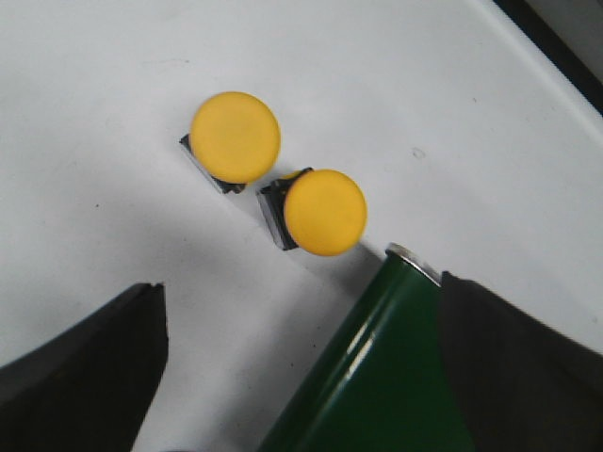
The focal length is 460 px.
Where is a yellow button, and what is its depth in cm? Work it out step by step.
Location: (236, 134)
Opposite edges: (205, 103), (266, 171)
Apparent span = √((266 − 205)² + (171 − 103)²) = 91 px
True span ≈ 3.8 cm
Distance from the camera = focal length × true span / apparent span = 460 × 3.8 / 91 = 19.2 cm
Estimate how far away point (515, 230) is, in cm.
31.9
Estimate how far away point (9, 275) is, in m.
0.24
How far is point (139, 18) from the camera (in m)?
0.26
